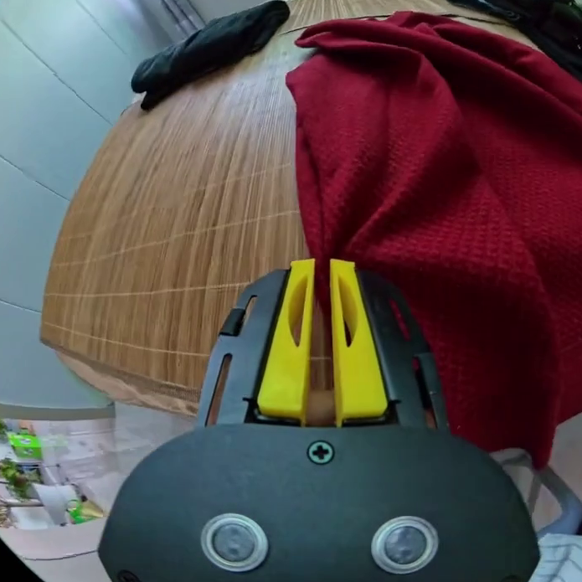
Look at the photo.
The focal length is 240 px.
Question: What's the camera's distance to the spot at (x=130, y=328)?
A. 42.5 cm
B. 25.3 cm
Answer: B. 25.3 cm

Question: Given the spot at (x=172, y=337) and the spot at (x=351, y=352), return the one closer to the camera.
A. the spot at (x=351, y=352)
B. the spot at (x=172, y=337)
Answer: A. the spot at (x=351, y=352)

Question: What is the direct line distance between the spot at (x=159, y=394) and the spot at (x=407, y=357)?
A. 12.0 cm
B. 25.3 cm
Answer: B. 25.3 cm

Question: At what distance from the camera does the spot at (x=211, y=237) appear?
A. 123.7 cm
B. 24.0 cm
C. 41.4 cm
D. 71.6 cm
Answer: B. 24.0 cm

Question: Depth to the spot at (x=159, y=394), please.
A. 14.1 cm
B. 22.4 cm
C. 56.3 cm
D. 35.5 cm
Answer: B. 22.4 cm

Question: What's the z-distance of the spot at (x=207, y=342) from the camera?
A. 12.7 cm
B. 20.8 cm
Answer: B. 20.8 cm

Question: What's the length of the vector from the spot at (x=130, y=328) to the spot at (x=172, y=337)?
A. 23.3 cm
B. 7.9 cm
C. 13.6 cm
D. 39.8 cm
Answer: B. 7.9 cm

